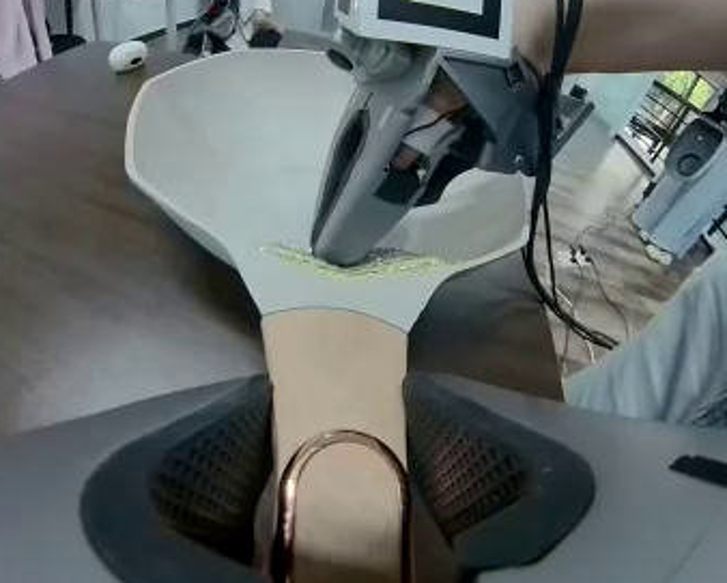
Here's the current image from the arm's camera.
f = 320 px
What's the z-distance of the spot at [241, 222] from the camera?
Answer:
0.251 m
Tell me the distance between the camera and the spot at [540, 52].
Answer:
0.130 m
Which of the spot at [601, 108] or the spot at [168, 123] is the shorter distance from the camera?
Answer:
the spot at [168, 123]
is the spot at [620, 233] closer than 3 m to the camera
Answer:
yes
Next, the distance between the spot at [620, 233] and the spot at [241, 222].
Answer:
2.482 m
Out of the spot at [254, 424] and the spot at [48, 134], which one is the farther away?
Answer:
the spot at [48, 134]
